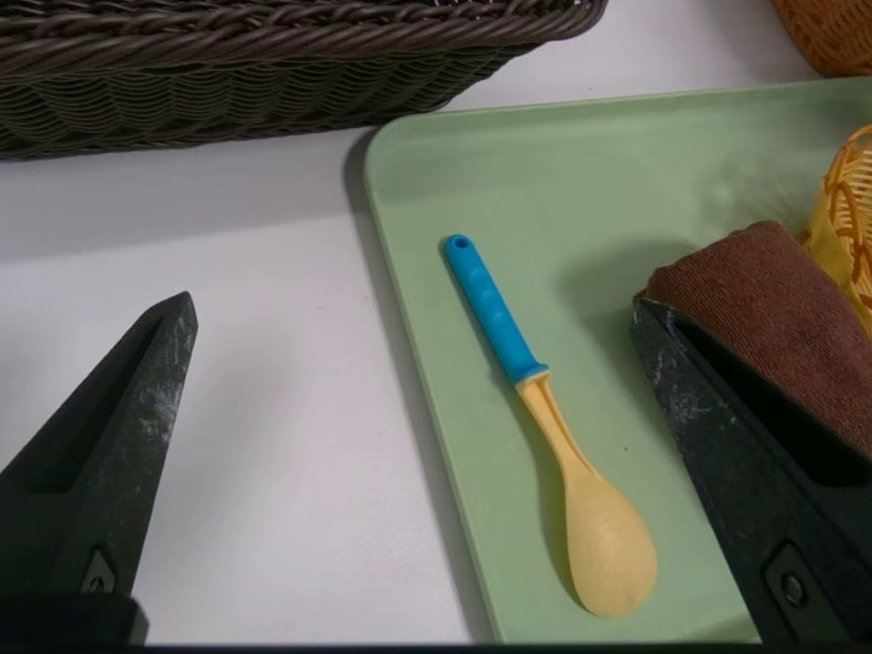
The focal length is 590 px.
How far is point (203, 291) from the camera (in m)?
0.259
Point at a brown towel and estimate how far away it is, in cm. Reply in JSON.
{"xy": [749, 285], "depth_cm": 23.8}
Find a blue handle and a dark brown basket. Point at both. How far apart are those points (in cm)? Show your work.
Blue handle: pixel (473, 276), depth ≈ 27.3 cm
Dark brown basket: pixel (48, 78), depth ≈ 18.9 cm
Gap across the image ≈ 16.3 cm
Depth gap = 27.3 − 18.9 = 8.4 cm
Distance = √(gap across the image² + depth gap²) = √(16.3² + 8.4²) = 18.3 cm
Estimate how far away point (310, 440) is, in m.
0.245
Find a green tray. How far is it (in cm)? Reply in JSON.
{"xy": [590, 188], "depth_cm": 31.5}
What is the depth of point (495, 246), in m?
0.291
